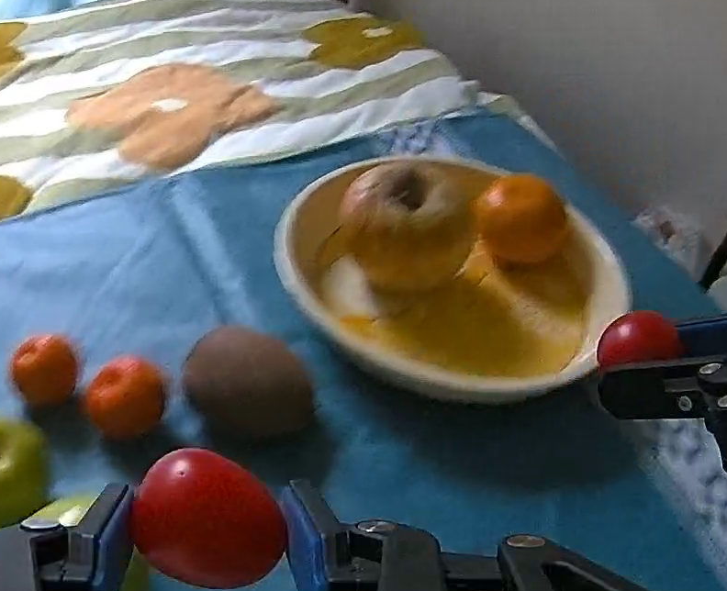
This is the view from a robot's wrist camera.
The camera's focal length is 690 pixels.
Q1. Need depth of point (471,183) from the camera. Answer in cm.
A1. roughly 46.0 centimeters

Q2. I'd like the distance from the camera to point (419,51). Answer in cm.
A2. roughly 108.6 centimeters

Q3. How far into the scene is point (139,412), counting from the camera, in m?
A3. roughly 0.292 meters

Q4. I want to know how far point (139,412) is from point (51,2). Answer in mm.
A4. roughly 1537 millimeters

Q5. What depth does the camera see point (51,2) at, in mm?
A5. roughly 1449 millimeters

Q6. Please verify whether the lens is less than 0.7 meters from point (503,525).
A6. yes

